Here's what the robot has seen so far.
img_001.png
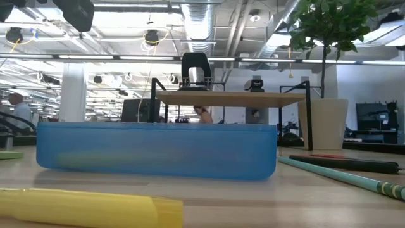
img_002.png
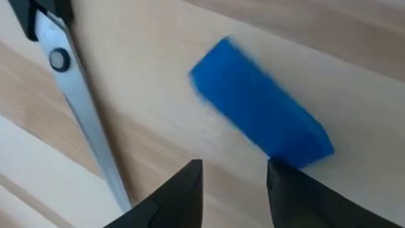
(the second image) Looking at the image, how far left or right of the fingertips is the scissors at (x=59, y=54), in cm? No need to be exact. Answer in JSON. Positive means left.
{"left_cm": 8}
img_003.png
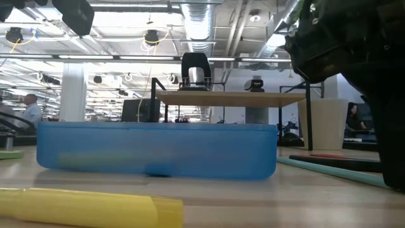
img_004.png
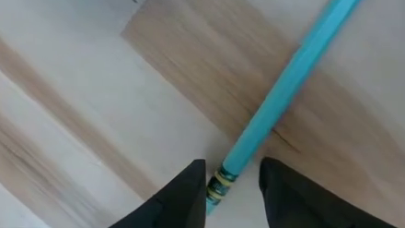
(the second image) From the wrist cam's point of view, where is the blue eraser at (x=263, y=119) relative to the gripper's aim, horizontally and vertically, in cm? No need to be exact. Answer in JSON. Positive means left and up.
{"left_cm": -1, "up_cm": 2}
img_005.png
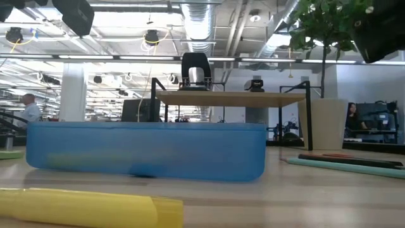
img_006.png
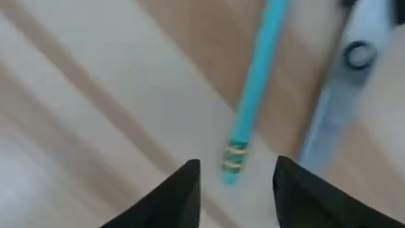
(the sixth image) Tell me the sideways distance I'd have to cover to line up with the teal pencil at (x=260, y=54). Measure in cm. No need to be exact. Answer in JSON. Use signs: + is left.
{"left_cm": -1}
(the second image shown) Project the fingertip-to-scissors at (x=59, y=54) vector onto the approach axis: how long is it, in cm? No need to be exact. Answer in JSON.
{"answer_cm": 4}
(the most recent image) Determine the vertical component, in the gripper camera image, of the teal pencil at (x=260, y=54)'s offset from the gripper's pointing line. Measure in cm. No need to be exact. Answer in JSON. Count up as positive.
{"up_cm": 4}
